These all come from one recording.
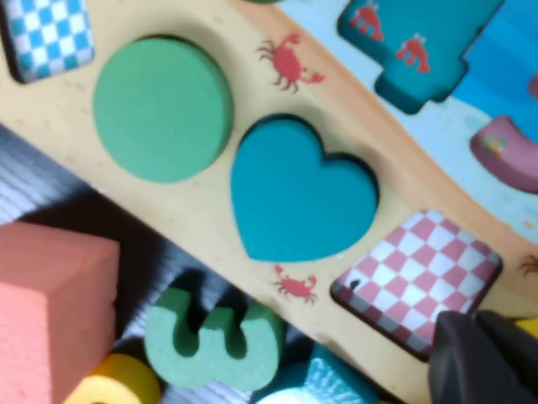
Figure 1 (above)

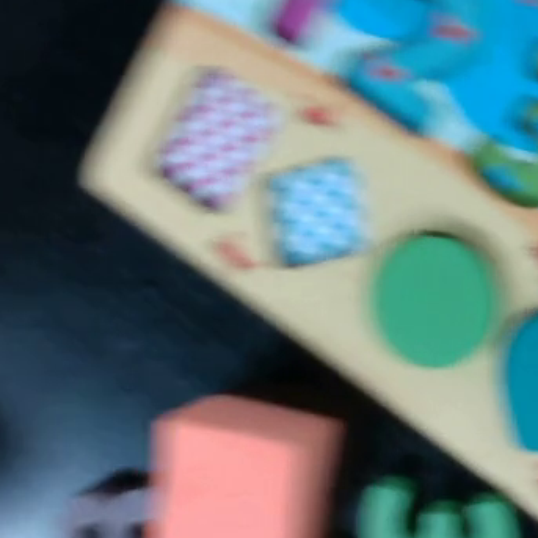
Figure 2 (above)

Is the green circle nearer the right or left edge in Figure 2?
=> Right.
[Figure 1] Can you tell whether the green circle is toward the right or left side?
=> Left.
